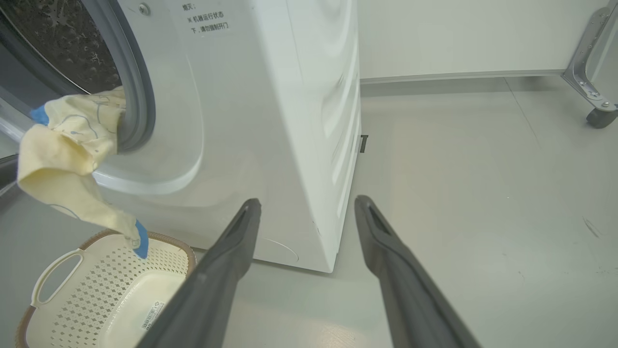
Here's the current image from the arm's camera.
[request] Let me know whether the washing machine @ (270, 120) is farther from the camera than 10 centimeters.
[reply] Yes
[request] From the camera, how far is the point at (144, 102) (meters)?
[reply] 0.243 meters
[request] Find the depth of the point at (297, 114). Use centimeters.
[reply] 22.3 centimeters
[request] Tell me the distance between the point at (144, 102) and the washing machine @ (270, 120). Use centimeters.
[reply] 15.0 centimeters
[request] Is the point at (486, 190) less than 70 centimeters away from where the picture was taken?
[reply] Yes
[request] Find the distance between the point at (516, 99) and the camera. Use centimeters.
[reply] 71.2 centimeters
